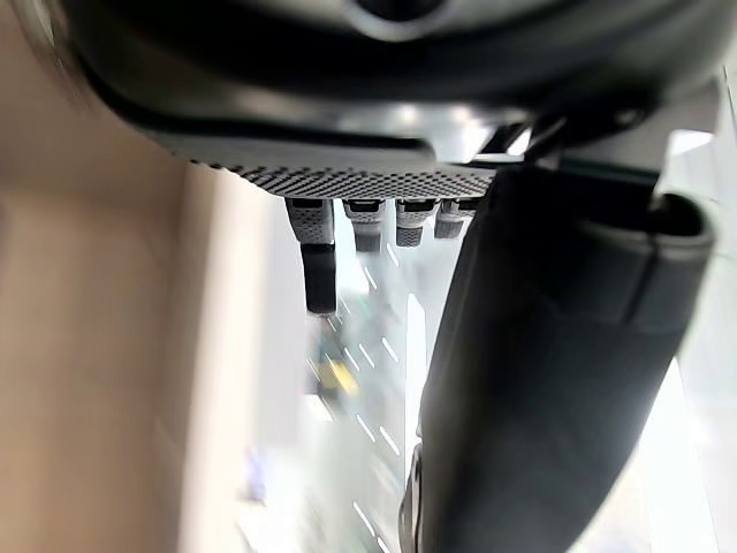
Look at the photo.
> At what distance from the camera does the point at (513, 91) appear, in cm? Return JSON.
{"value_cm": 4.3}
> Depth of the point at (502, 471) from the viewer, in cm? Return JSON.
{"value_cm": 5.9}
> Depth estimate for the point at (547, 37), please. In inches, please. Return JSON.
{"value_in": 1.5}
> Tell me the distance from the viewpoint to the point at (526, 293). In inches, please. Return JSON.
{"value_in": 2.0}
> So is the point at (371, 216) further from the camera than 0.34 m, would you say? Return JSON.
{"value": false}
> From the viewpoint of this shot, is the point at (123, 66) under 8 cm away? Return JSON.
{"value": true}
